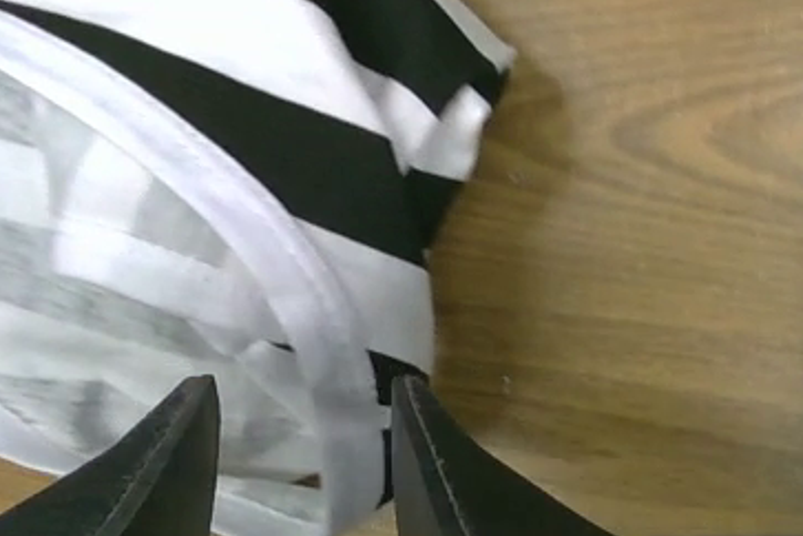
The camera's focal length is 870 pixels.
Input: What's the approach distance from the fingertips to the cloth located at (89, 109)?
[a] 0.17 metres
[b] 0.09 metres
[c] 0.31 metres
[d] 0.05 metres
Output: d
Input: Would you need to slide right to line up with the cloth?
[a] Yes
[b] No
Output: b
